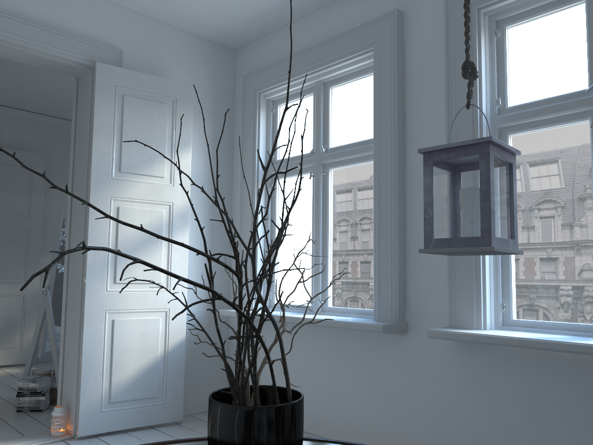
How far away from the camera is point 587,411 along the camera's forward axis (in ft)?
7.09

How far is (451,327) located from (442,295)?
0.19 m

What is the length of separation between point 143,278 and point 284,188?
2.56 metres

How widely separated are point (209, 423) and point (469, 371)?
6.38 feet

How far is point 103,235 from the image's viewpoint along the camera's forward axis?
3239 millimetres

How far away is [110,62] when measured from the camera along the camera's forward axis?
3385 millimetres

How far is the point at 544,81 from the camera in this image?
2.46 metres

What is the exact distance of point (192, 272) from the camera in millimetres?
3766

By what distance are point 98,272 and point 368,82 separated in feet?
6.80

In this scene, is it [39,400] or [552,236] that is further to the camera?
[39,400]

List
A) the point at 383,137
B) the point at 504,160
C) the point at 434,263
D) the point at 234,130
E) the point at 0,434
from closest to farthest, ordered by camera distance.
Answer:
the point at 504,160 < the point at 434,263 < the point at 383,137 < the point at 0,434 < the point at 234,130

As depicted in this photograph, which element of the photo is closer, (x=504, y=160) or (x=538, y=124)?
(x=504, y=160)

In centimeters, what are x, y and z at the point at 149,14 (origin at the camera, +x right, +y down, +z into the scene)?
(-103, -152, 360)

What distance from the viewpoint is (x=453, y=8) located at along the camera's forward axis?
2681mm

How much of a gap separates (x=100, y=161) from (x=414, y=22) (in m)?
2.09

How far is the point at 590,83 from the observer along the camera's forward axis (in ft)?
7.53

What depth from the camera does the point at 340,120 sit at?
3391 mm

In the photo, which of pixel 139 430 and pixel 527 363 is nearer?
pixel 527 363

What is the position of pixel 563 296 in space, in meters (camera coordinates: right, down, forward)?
(1.21, 0.29, 2.33)

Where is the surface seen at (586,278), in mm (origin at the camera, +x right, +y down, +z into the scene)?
(1282, 208, 2272)

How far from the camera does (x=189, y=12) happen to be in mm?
3565

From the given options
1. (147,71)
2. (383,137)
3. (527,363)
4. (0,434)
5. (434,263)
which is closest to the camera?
(527,363)

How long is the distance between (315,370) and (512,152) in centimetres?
213
